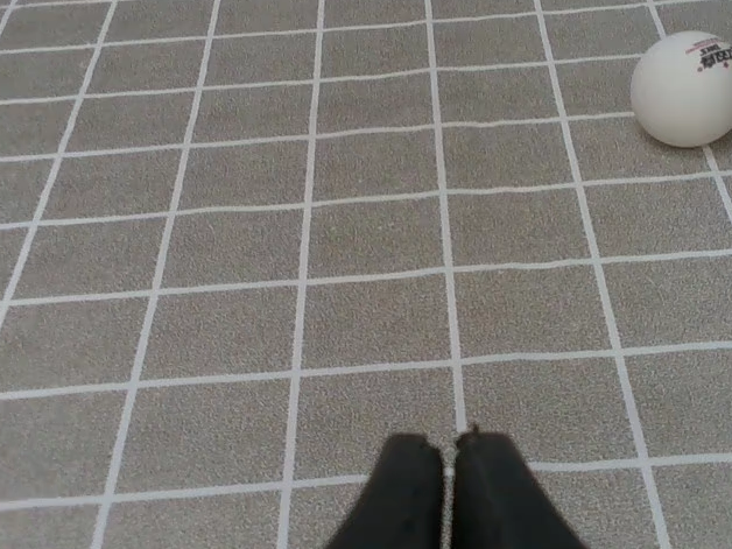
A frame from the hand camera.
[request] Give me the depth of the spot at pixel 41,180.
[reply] 0.394 meters
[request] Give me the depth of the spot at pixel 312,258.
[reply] 0.351 meters
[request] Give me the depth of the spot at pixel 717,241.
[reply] 0.340 meters
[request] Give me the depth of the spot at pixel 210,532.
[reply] 0.278 meters
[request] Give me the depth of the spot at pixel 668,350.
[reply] 0.308 meters
